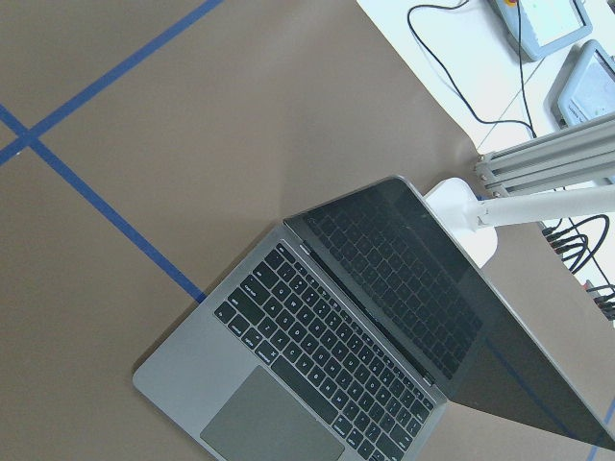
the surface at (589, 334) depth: 67.2 cm
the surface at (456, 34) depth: 78.3 cm
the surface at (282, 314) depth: 47.1 cm
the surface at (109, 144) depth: 42.5 cm
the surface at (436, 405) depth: 53.8 cm
